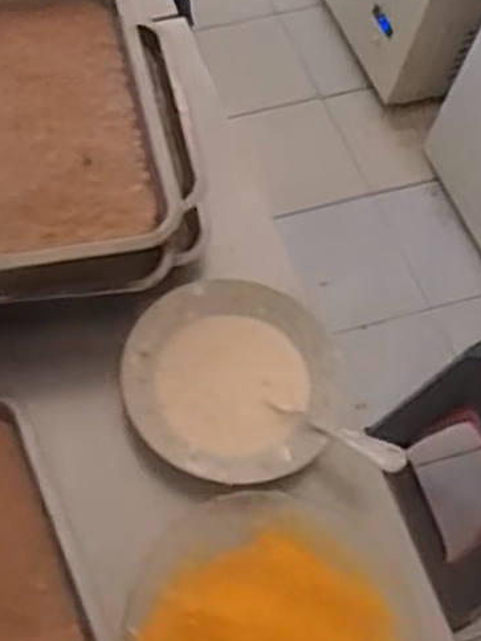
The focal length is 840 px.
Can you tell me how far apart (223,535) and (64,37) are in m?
0.510

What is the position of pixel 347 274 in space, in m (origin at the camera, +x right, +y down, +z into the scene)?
(0.227, -0.101, 1.860)

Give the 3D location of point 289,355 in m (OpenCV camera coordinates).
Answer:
(0.044, 0.032, 0.802)

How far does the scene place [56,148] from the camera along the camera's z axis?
0.758 m

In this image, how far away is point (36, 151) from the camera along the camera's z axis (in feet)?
2.478

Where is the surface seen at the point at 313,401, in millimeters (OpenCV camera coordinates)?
(64, 74, 791)

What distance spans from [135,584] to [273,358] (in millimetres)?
244

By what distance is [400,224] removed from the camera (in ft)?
6.328

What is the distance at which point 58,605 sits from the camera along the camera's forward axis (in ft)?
2.207

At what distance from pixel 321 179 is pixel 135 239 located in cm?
134.9

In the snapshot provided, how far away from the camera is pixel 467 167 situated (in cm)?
191.9

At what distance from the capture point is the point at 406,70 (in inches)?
78.98

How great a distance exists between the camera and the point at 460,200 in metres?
1.938

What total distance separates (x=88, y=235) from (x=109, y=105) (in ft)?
0.515

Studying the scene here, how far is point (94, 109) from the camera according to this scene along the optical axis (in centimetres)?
79.3

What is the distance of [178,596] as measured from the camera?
0.673 metres

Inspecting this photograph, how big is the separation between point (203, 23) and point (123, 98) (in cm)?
172.6
